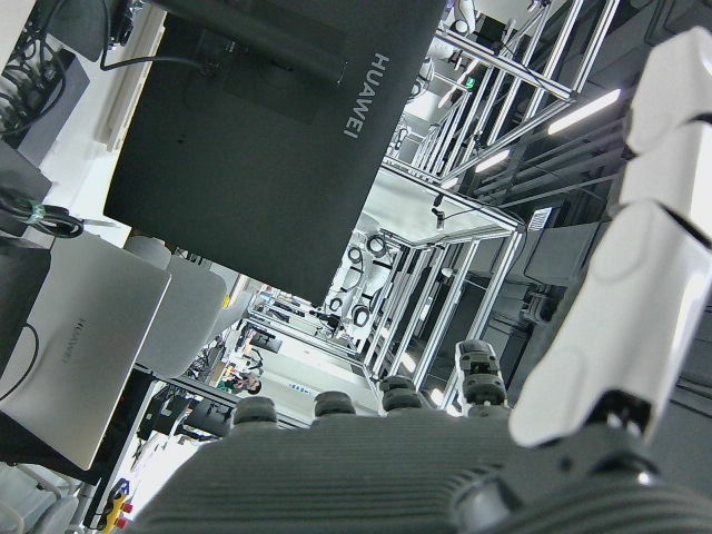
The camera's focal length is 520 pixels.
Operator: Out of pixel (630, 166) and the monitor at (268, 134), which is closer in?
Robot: pixel (630, 166)
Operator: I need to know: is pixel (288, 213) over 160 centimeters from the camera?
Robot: no
